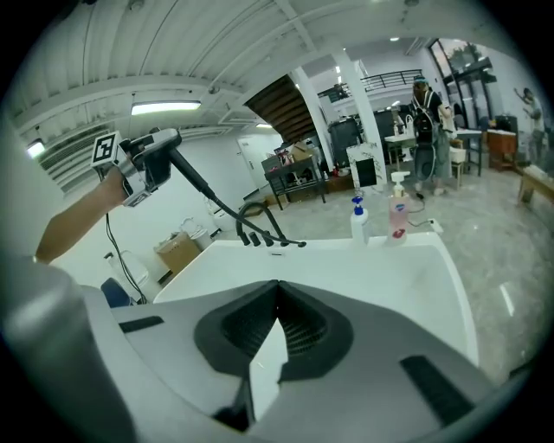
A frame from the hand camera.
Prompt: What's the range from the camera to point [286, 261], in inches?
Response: 26.4in

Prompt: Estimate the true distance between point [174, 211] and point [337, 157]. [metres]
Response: 3.543m

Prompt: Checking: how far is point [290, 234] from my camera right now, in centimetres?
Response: 180.8cm

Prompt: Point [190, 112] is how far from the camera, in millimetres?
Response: 2013mm

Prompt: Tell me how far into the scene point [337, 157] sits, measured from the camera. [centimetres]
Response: 234.5cm

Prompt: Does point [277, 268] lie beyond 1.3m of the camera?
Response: No

